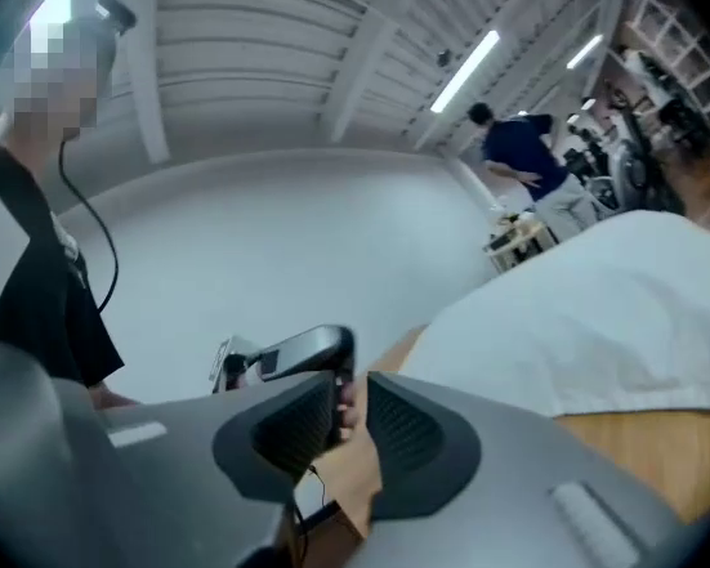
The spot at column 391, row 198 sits 2.10 meters from the camera.
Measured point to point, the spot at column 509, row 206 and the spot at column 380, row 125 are 3.36 meters apart.
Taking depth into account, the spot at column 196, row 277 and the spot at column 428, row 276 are 1.92 meters apart.
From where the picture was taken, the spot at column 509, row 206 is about 3.51 meters away.
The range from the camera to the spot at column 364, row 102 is 1.81 meters.
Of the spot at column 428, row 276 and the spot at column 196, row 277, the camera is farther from the spot at column 428, row 276.
